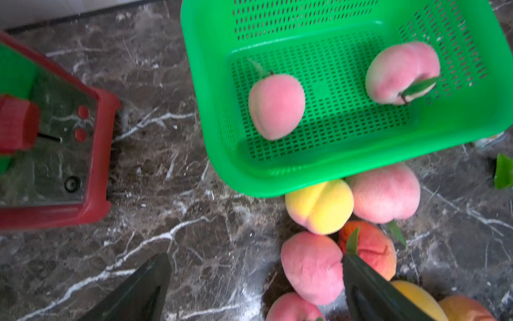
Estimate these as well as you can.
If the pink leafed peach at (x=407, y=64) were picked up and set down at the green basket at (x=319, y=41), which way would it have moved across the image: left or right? left
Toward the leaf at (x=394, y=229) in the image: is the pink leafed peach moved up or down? down
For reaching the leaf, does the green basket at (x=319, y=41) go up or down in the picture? down
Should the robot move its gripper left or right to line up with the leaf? right
